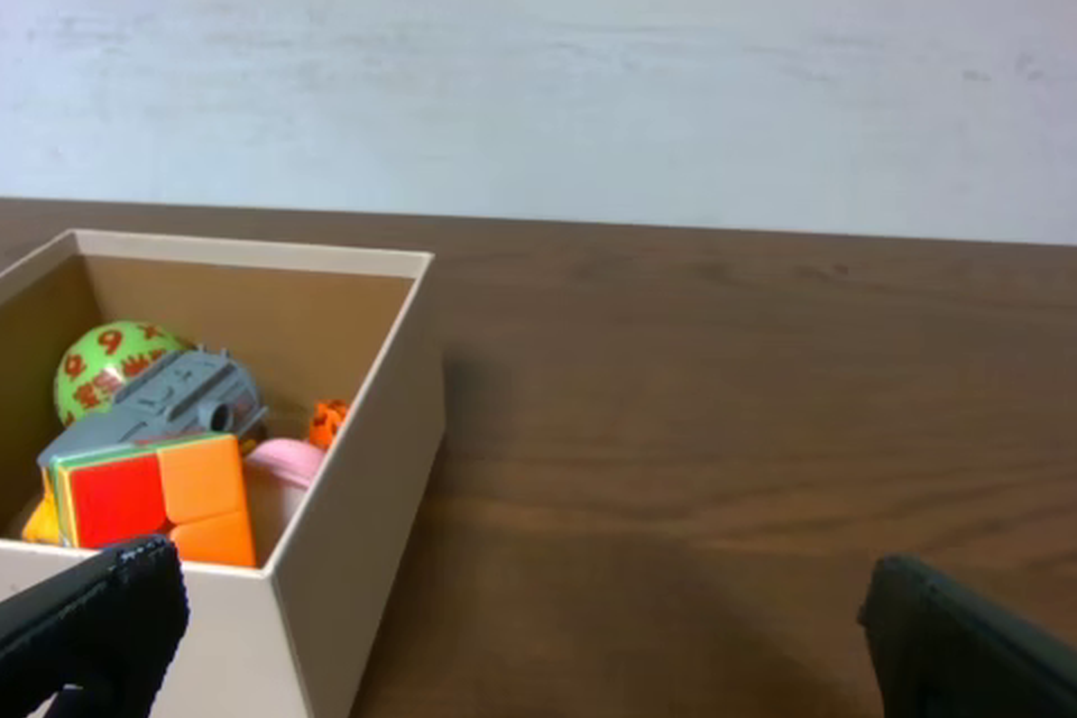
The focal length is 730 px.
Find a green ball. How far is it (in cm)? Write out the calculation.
Pixel: (113, 353)
Edges: (54, 403), (155, 325)
Apparent size = √((155 − 54)² + (403 − 325)²) = 128 px
True size ≈ 5.5 cm
Distance = focal length × true size / apparent size = 730 × 5.5 / 128 = 31.4 cm
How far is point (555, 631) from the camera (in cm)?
28.5
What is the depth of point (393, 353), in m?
0.278
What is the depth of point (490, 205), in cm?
61.5
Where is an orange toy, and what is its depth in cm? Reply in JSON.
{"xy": [158, 488], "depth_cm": 22.1}
